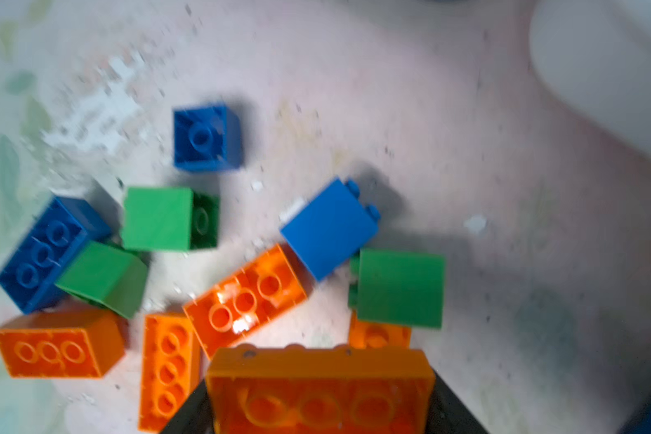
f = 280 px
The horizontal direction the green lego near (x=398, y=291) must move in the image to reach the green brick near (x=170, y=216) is left.
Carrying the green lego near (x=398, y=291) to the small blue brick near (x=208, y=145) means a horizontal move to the left in the frame.
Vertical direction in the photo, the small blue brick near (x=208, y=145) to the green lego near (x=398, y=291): down.
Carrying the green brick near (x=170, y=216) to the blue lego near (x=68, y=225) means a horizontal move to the left in the frame.
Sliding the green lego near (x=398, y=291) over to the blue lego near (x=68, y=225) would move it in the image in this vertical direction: up.
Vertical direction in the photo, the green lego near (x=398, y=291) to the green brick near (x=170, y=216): up.
